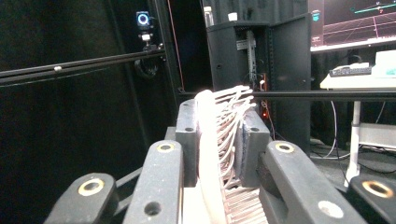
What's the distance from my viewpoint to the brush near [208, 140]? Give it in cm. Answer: About 8.7cm from the camera.
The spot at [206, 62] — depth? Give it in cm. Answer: About 129.3cm.
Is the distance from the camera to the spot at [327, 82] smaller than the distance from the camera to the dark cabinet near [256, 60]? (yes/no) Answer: Yes
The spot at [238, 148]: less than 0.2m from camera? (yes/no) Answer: Yes
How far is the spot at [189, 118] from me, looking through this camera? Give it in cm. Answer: The spot at [189, 118] sits about 9.0cm away.
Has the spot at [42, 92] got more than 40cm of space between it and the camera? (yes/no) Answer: Yes
